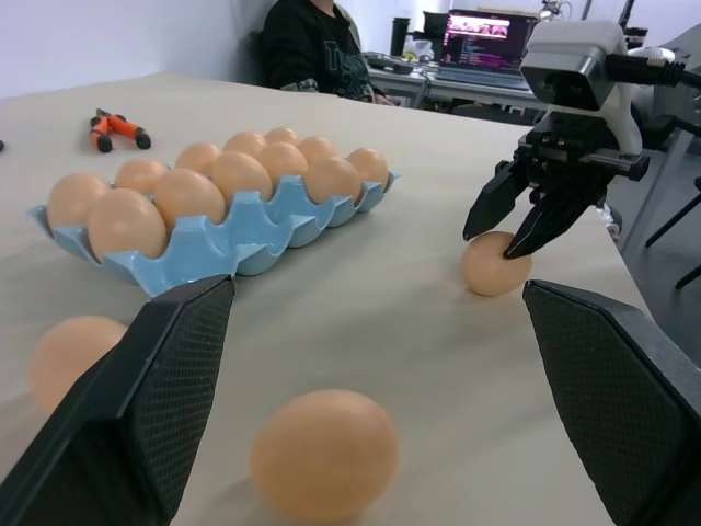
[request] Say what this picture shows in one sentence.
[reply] A robotic gripper holds an egg on a pale table, with more eggs lying loose and in a light blue tray nearby.
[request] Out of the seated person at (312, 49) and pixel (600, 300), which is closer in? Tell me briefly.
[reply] Pixel (600, 300) is nearer.
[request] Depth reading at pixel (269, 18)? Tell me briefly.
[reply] I'd say 110.5 centimetres.
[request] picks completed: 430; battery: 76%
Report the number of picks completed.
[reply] 430 picks have been completed.
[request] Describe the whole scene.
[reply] A pale table holds a light blue tray of brown eggs, a few loose eggs and a small orange and black object. On the right, a white and black robotic arm has its dark fingers on one egg, while two black gripper jaws frame the foreground. Behind the table are a person in dark clothing and a desk with an open laptop.
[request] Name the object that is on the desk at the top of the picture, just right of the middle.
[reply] It is an open laptop with its screen on.
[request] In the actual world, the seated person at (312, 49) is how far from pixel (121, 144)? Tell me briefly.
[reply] My estimate is 79.1 centimetres.
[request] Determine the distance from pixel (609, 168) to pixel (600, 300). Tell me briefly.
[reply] My estimate is 22.4 centimetres.
